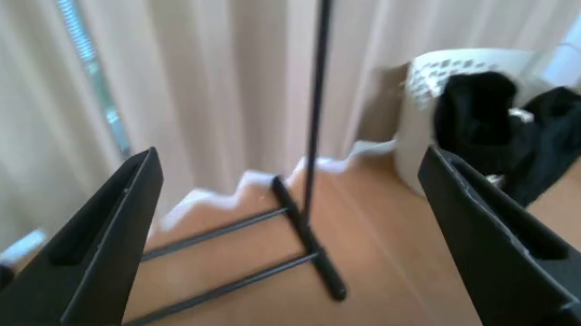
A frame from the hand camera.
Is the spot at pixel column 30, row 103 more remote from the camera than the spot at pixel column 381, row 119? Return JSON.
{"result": false}

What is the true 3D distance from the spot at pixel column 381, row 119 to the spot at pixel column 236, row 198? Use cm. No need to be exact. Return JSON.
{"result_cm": 52}

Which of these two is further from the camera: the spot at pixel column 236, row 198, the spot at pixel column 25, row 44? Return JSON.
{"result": "spot at pixel column 236, row 198"}

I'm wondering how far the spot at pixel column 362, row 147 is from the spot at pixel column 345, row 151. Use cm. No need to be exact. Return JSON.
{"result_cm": 11}

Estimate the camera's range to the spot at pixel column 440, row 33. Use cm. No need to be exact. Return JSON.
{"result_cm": 104}

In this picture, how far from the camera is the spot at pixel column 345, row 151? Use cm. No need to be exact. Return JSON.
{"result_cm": 115}

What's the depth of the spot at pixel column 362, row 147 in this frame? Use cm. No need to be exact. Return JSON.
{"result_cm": 124}

